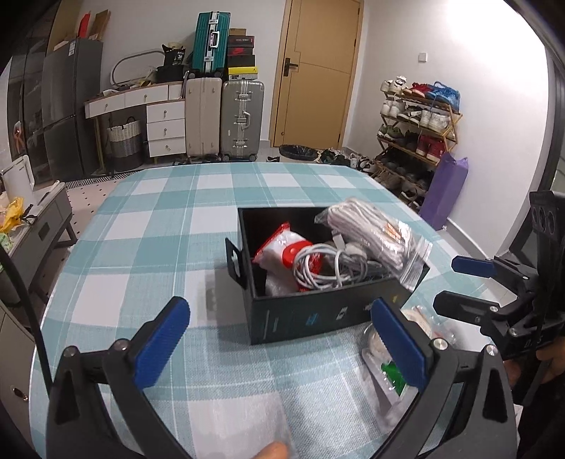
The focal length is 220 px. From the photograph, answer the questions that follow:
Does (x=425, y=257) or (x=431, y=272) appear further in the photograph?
(x=431, y=272)

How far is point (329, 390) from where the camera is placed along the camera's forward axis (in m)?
0.15

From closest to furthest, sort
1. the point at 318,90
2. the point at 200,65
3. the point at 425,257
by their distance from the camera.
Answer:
the point at 425,257 → the point at 200,65 → the point at 318,90

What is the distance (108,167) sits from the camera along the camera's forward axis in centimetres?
150.8

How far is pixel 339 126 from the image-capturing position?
2.35m

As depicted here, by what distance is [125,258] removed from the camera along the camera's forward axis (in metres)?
0.23

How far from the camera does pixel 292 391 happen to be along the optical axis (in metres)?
0.15

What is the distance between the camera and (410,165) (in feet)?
4.66

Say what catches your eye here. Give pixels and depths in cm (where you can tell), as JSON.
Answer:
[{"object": "white cable coil", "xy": [328, 265]}, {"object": "table", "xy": [148, 219], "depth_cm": 31.0}, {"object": "packed shoe rack", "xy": [417, 124], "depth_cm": 114.7}, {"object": "black box", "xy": [318, 314], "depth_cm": 16.8}, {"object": "tan door", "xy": [318, 71], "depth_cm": 185.3}]

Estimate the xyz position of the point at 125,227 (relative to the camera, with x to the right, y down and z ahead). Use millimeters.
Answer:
(-251, -11, 285)

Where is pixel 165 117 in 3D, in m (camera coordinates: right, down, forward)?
(-0.956, -0.969, 1.411)

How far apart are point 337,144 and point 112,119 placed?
2.61 meters

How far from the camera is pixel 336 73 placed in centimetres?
190.3

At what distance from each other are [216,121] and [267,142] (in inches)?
32.07

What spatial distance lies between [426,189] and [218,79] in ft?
5.81

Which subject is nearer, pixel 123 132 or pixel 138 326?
pixel 138 326

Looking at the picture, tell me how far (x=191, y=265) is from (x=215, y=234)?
0.223 ft

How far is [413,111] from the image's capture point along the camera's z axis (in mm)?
1171
